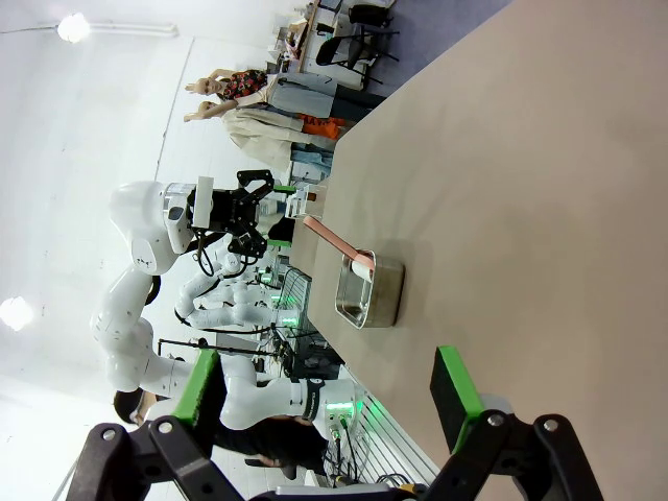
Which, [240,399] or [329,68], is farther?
[329,68]

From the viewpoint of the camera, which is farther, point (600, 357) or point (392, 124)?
point (392, 124)

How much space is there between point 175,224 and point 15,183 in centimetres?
483.1

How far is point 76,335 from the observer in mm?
3802

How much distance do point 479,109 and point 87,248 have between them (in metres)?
4.60

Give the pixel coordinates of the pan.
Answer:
(371, 293)

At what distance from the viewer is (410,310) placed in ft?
1.82

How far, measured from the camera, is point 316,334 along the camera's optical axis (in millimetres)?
2211

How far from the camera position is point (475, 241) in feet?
1.39

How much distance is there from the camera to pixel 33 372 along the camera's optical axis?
3.59m

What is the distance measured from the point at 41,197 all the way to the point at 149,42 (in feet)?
7.84

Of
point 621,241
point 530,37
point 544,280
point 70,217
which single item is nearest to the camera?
point 621,241

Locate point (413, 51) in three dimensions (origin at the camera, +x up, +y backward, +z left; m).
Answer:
(1.746, -2.831, -0.666)

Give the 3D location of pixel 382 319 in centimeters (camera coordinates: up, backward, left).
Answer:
(-9.6, -58.1, -7.4)

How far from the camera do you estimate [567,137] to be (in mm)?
293

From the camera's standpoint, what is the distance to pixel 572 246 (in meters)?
0.28

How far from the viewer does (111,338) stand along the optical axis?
64.1cm

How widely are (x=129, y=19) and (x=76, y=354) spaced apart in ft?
14.08
